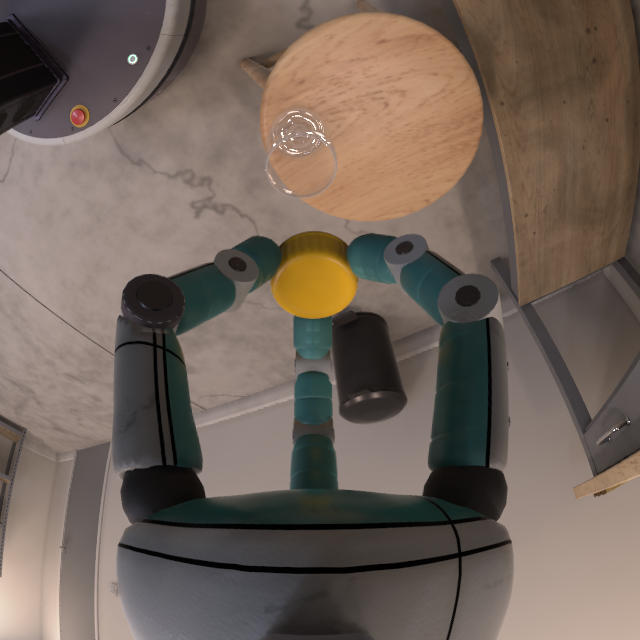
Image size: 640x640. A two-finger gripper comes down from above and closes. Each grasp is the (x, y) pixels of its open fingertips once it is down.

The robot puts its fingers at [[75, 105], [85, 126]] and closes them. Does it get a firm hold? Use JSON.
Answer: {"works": true}

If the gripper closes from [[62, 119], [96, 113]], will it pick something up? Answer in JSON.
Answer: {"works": true}

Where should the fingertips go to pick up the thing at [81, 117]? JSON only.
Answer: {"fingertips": [[72, 100], [86, 131]]}

